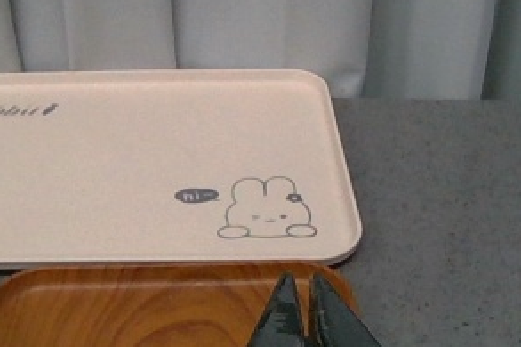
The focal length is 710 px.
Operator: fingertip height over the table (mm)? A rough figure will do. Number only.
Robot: 243
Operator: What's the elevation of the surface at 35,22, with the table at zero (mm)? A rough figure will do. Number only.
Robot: 64
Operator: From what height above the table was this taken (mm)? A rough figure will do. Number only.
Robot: 314
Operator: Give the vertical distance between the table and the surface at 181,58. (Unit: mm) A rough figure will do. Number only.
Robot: 25
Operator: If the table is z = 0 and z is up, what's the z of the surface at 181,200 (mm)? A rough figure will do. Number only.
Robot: 0
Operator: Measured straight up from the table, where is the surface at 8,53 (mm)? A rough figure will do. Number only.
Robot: 37
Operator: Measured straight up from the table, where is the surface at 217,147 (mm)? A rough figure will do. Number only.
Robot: 0
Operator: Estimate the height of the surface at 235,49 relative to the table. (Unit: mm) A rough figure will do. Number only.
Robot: 36
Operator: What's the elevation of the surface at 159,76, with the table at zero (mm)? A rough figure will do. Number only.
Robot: 15
